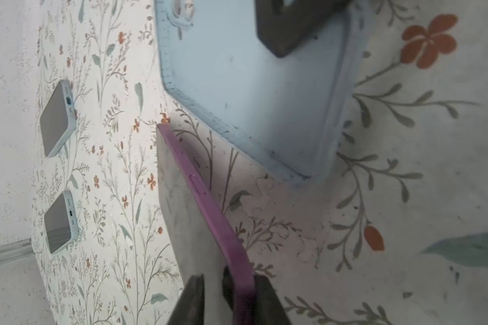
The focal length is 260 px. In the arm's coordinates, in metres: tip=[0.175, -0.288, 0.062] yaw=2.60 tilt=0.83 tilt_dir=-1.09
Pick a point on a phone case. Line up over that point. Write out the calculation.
Phone case: pixel (232, 249)
Spot straight below the gripper: (225, 291)
Offset right in the picture ≈ 0.005 m
Offset up in the picture ≈ 0.017 m
Picture right, in the arm's axes = (cos(yaw), sin(yaw)) = (cos(2.60), sin(2.60)) = (-0.857, 0.516)
Picture up, in the arm's axes = (-sin(yaw), cos(yaw)) = (-0.516, -0.857)
Move = offset right × picture right + offset up × picture up = 0.005 × (-0.857, 0.516) + 0.017 × (-0.516, -0.857) = (-0.013, -0.012) m
Target = tip + move = (0.175, -0.288) + (-0.013, -0.012) = (0.162, -0.300) m
Length of the move = √((-0.013)² + (-0.012)²) = 0.018 m
Already lined up (within 0.02 m)? 0.018 < 0.02, so yes
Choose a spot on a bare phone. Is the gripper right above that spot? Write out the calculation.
Bare phone: pixel (61, 222)
Spot straight below the gripper: (225, 291)
Offset right in the picture ≈ -0.409 m
Offset up in the picture ≈ -0.088 m, ignoring height (the point only appears above the landing spot because of the viewpoint)
Picture right, in the arm's axes = (cos(yaw), sin(yaw)) = (cos(2.60), sin(2.60)) = (-0.857, 0.516)
Picture up, in the arm's axes = (-sin(yaw), cos(yaw)) = (-0.516, -0.857)
Move = offset right × picture right + offset up × picture up = -0.409 × (-0.857, 0.516) + (-0.088) × (-0.516, -0.857) = (0.396, -0.136) m
Target = tip + move = (0.175, -0.288) + (0.396, -0.136) = (0.571, -0.424) m
Length of the move = √(0.396² + (-0.136)²) = 0.419 m
Lined up (within 0.02 m)? 0.419 ≥ 0.02, so no
